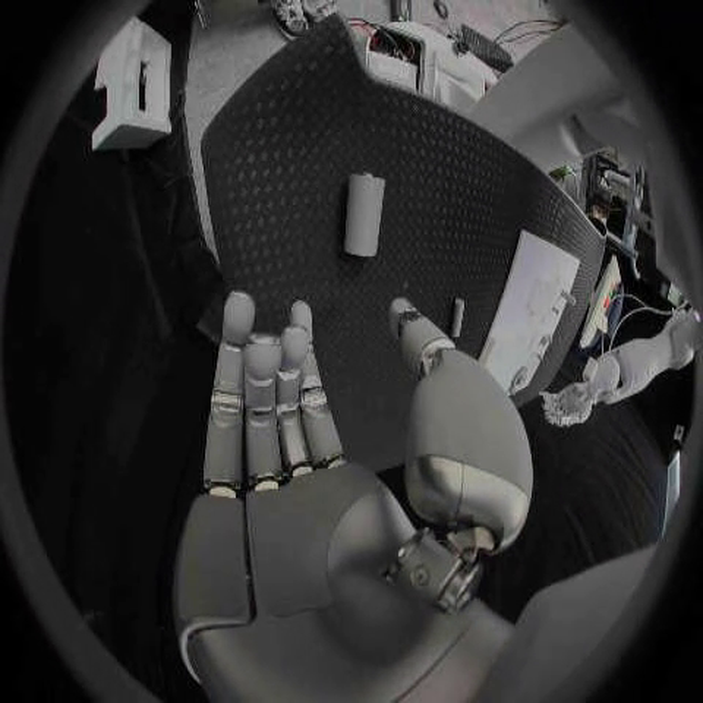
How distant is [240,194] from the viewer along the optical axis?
141 mm

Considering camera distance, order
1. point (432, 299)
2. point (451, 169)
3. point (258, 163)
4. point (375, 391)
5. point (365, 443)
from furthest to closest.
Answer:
point (365, 443), point (375, 391), point (432, 299), point (451, 169), point (258, 163)

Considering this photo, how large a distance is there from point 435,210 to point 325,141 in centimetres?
13.3

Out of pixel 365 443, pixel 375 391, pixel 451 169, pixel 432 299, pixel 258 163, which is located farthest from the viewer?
pixel 365 443

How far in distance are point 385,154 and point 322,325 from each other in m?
0.166

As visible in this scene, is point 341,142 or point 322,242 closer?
point 341,142

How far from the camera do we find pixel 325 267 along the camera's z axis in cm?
19.9

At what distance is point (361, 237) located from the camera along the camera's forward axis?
165mm

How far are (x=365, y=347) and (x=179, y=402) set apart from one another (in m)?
0.934

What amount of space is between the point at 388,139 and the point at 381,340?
0.194 meters

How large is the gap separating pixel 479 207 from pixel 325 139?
20.1 cm

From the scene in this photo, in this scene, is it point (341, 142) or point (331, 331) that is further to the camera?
point (331, 331)

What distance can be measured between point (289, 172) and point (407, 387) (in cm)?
30.3

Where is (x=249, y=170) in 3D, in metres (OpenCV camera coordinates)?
(-0.084, -0.126, 0.133)

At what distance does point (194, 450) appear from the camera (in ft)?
2.341

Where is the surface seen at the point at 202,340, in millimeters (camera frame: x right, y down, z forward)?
(-882, -48, 1024)

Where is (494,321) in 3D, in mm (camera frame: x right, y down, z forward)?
(275, -43, 305)

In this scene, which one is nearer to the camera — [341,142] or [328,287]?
[341,142]

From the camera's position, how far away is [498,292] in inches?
10.87

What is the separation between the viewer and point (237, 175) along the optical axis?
5.19 inches

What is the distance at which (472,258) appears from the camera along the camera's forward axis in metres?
0.233

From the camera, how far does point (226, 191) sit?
13.5 cm

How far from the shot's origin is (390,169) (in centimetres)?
16.1
